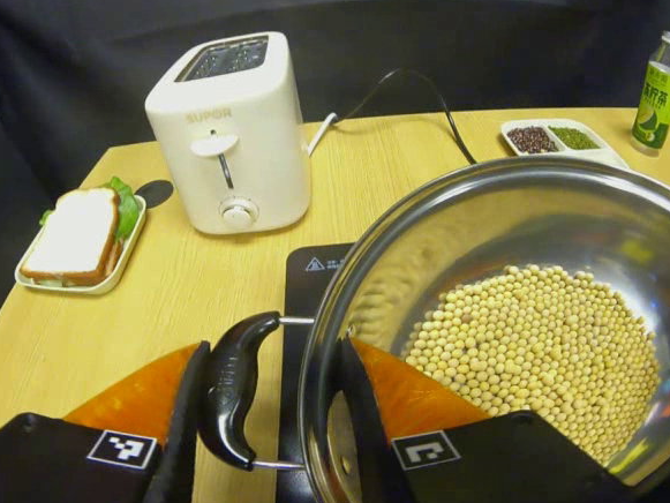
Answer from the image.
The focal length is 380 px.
The steel pot at <507, 222> and the tray at <114, 273>: which one is nearer to the camera?
Answer: The steel pot.
Which has the larger depth value, the black handle at <234, 402> or the black induction cooktop at <315, 270>?
Answer: The black induction cooktop.
From the steel pot at <507, 222>, how far is the black handle at <234, 402>?
Answer: Approx. 19.0 centimetres.
Tell me the distance from the camera to pixel <215, 235>.
Answer: Approx. 34.9 centimetres.
Roughly how far is pixel <325, 470> from the white toaster at <231, 134> in the actual scene?
Answer: Approx. 25.3 centimetres.
I'd like the distance from the camera to the white toaster at <231, 134>.
Answer: Approx. 25.8 centimetres.
At what distance from the camera does pixel <52, 390> appear?
Answer: Approx. 21.6 centimetres.
Please report the distance between the lens and pixel <325, 470>.
Answer: Approx. 11.3 centimetres.
